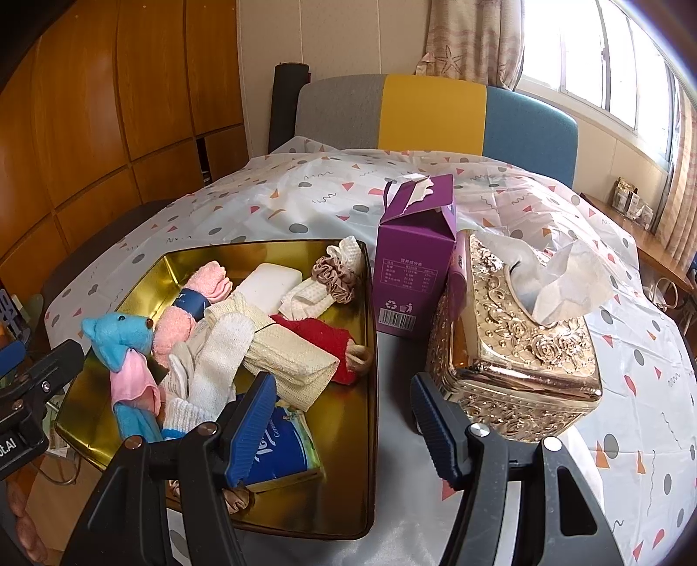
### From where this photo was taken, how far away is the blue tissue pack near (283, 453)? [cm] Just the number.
14.9

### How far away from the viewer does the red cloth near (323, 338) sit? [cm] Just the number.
21.2

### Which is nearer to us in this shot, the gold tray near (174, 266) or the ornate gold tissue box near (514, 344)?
ornate gold tissue box

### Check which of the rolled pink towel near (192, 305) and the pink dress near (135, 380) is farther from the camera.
rolled pink towel

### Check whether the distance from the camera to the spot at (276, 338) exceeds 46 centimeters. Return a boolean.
false

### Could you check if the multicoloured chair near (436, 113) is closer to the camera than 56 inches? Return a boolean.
true

